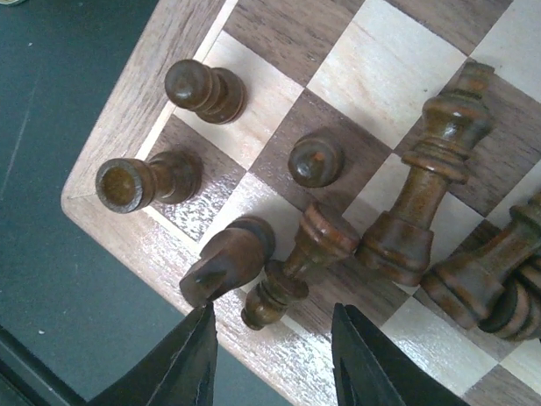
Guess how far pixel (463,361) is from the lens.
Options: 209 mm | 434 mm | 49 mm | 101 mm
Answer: 101 mm
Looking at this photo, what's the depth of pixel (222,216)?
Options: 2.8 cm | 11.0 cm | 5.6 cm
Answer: 11.0 cm
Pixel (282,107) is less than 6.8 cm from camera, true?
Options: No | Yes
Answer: No
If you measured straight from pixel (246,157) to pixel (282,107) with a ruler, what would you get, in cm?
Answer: 1.8 cm
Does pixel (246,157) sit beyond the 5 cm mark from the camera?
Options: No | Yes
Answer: Yes
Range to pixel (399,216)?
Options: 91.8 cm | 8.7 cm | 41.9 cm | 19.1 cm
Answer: 8.7 cm
